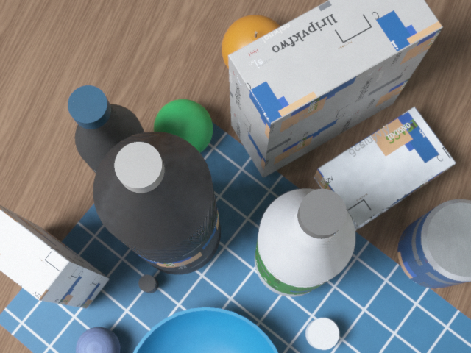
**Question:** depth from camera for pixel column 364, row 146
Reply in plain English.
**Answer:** From the lens, pixel column 364, row 146 is about 74.5 cm away.

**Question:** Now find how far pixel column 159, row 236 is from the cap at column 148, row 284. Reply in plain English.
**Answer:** The estimated distance from pixel column 159, row 236 to the cap at column 148, row 284 is 22.0 cm.

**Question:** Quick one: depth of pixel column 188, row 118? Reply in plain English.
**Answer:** Pixel column 188, row 118 lies at roughly 73.3 cm from the camera.

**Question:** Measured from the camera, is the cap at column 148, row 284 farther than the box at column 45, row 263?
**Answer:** Yes

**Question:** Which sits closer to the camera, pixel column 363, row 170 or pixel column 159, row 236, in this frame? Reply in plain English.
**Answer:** Comparing pixel column 363, row 170 with pixel column 159, row 236, the nearer to the camera is pixel column 159, row 236.

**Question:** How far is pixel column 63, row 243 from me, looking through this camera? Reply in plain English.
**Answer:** The photo places pixel column 63, row 243 at a depth of 76.8 cm.

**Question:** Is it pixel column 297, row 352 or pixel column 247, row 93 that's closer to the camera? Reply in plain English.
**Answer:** Between pixel column 297, row 352 and pixel column 247, row 93, the one more in the foreground is pixel column 247, row 93.

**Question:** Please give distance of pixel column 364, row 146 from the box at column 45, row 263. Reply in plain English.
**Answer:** In the real scene, pixel column 364, row 146 and the box at column 45, row 263 are separated by 33.8 cm, point to point.

